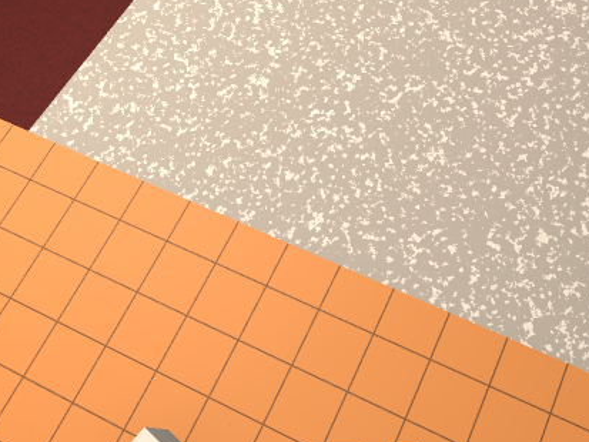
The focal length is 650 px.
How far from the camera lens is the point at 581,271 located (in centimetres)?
34.6

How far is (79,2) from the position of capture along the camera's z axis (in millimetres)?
1676

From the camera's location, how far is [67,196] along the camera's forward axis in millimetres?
414

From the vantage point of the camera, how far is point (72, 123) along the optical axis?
0.436 meters

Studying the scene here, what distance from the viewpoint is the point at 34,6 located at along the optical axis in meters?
1.694

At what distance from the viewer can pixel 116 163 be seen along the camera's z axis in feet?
1.378

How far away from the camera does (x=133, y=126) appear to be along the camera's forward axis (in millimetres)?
427

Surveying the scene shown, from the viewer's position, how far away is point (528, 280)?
0.350 meters
